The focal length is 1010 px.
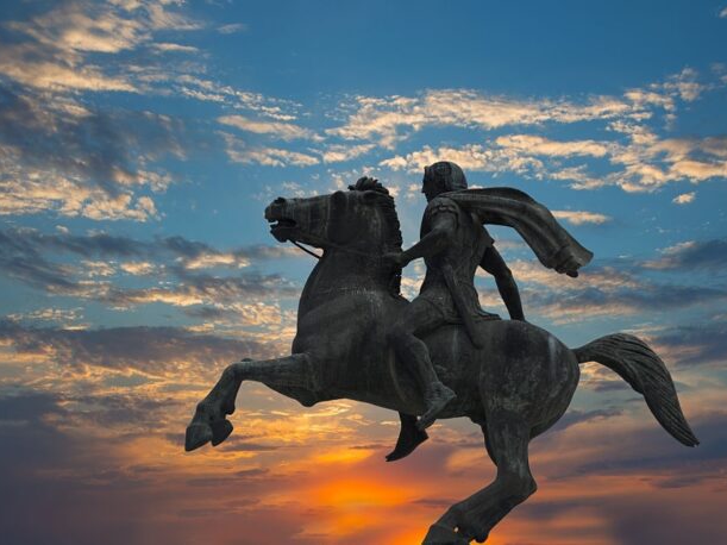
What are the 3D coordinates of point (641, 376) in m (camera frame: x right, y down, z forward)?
(3.05, 1.14, 11.01)

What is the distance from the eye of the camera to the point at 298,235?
11241 mm

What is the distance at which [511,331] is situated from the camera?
34.6 ft

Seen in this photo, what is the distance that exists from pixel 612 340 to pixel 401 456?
2.72 metres

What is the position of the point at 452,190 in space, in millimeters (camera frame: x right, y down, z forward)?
(1006, -919, 11367)

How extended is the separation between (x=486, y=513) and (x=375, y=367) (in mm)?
1882

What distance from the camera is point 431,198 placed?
1156cm

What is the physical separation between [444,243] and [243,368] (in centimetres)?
249

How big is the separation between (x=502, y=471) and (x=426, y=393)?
111 centimetres

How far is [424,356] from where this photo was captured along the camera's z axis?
1026 centimetres

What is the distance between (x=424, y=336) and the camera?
419 inches

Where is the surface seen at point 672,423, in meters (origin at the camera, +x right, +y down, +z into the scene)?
(3.35, 1.63, 10.91)

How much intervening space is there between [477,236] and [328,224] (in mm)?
1654

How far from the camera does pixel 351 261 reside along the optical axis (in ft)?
36.6

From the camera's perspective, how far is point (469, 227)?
1107 cm

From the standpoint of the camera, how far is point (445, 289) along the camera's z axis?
1081cm

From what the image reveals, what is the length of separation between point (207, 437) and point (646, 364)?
481 cm

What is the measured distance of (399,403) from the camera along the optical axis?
35.4ft
